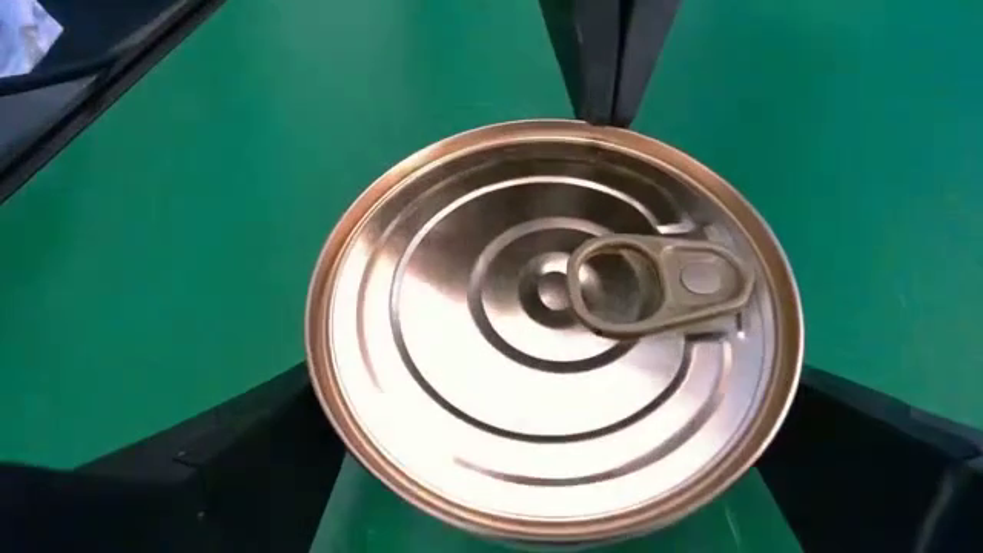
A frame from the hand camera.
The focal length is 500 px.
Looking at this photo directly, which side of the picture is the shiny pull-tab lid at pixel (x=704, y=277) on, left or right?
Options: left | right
right
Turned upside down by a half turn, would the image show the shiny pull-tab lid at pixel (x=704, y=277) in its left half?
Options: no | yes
yes
